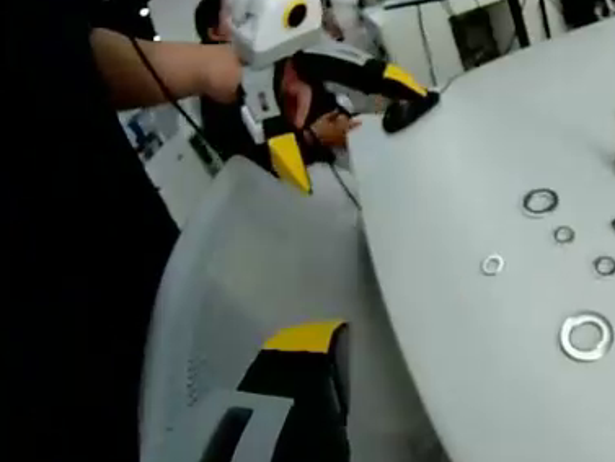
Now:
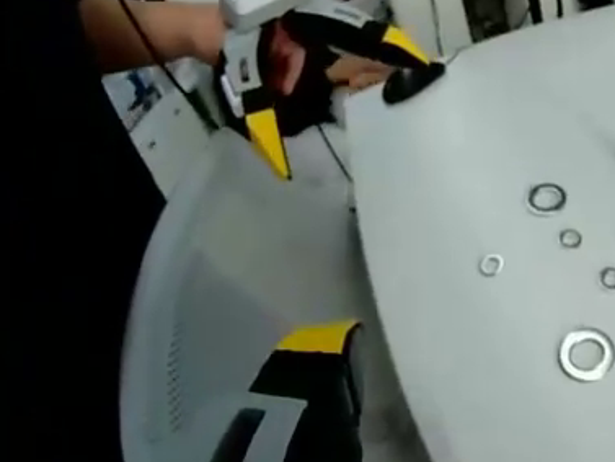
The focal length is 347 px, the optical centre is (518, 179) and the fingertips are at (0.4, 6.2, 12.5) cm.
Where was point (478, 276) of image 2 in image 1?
[481, 276]
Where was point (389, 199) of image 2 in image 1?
[394, 218]
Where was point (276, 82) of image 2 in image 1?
[290, 115]
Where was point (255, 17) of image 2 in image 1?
[270, 55]
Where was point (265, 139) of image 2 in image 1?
[287, 158]
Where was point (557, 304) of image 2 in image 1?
[555, 294]
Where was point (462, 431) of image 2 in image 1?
[471, 423]
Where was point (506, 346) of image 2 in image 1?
[509, 337]
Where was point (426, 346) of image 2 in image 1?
[435, 346]
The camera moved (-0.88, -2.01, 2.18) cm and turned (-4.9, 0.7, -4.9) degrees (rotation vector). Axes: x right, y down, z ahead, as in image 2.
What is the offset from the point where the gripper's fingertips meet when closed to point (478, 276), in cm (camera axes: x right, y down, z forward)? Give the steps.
Same point in image 1: (481, 276)
Lens distortion: small
Without the rotation = (481, 276) rotated by (4.9, -0.7, 4.9) degrees = (471, 241)
Parallax in y = 241 − 276 = -35 px
Pixels from centre = 241 − 179 = 62 px
Depth = (focal length × move down − pixels from centre × move ahead) / parallax = (347 × (-2.01) − 62 × 2.18) / (-35) = (-697.47 − 135.16) / (-35) = -832.63 / (-35) = 23.8 cm
Right of the camera ≈ -2.8 cm
Down from the camera ≈ 6.9 cm
From the fingertips = (right, down, depth) − fingertips = (-2.8, 6.9, 23.8) − (0.4, 6.2, 12.5) = (-3.2, 0.7, 11.3) cm
Would the fingertips close on that exact spot? no
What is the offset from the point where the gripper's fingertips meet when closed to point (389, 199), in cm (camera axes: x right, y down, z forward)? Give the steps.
Same point in image 1: (394, 218)
Lens distortion: small
Without the rotation = (394, 218) rotated by (4.9, -0.7, 4.9) degrees = (388, 177)
Parallax in y = 177 − 199 = -22 px
Pixels from centre = 177 − 179 = -2 px
Depth = (focal length × move down − pixels from centre × move ahead) / parallax = (347 × (-2.01) − (-2) × 2.18) / (-22) = (-697.47 − (-4.36)) / (-22) = -693.11 / (-22) = 31.5 cm
Right of the camera ≈ -12.3 cm
Down from the camera ≈ 2.0 cm
From the fingertips = (right, down, depth) − fingertips = (-12.3, 2.0, 31.5) − (0.4, 6.2, 12.5) = (-12.7, -4.2, 19.0) cm
Would the fingertips close on that exact spot? no
